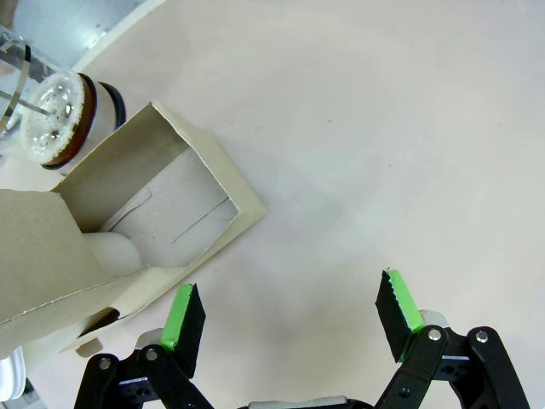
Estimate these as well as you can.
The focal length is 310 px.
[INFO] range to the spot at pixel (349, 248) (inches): 9.1
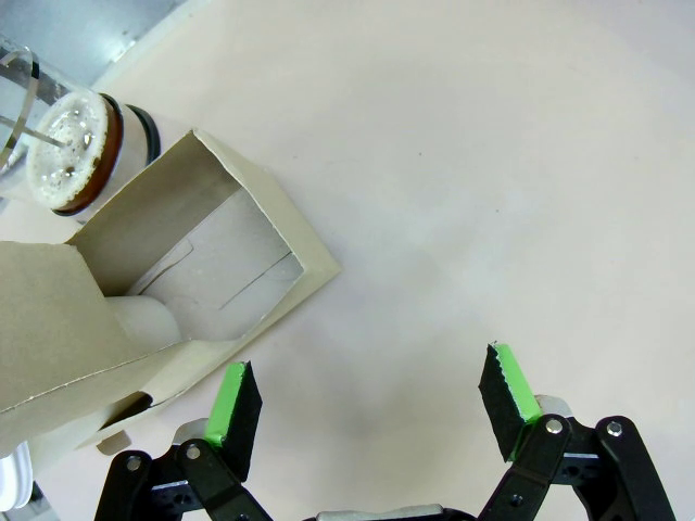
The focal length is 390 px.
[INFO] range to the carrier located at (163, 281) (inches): 10.2
